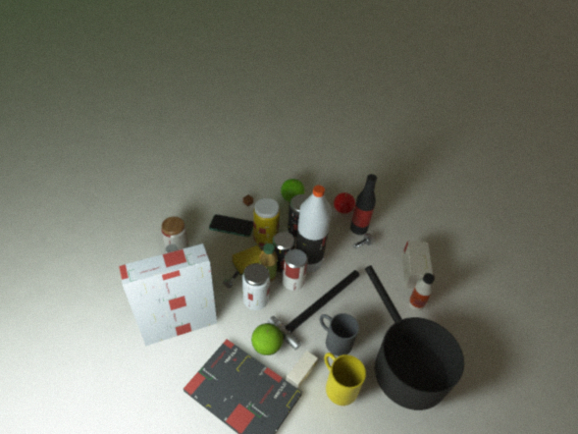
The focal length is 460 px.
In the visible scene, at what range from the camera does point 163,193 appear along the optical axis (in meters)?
1.600

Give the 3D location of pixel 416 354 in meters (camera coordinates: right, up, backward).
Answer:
(0.345, -0.372, -1.239)

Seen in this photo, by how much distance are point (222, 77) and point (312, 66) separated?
444 mm

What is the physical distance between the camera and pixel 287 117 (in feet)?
6.379

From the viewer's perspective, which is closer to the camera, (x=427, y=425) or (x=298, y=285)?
(x=427, y=425)

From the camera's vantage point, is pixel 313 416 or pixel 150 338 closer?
pixel 313 416

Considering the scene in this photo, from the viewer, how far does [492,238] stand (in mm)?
1547

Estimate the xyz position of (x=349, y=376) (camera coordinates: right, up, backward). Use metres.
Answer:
(0.157, -0.412, -1.184)

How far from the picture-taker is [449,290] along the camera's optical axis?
4.572ft

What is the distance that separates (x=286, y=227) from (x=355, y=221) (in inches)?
9.05

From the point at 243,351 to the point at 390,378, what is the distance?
37.7 centimetres

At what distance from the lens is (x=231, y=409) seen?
3.607 feet

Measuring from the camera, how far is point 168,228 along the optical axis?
135.8 cm

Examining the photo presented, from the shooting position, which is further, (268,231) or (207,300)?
(268,231)

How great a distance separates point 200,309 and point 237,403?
249mm

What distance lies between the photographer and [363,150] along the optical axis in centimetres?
182.3

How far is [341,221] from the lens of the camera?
1.560 metres
